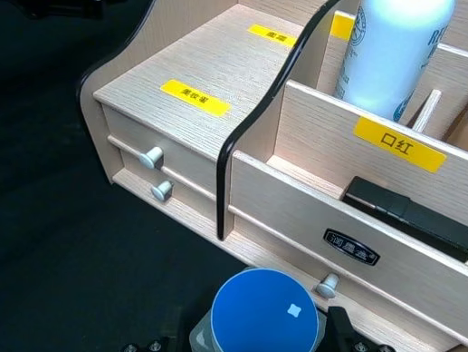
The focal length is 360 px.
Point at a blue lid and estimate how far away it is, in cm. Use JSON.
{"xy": [263, 314], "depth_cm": 17.6}
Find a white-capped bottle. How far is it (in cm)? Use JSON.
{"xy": [400, 25], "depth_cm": 16.4}
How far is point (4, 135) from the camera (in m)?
0.320
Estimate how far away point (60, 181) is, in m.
0.290
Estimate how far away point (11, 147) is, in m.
0.312
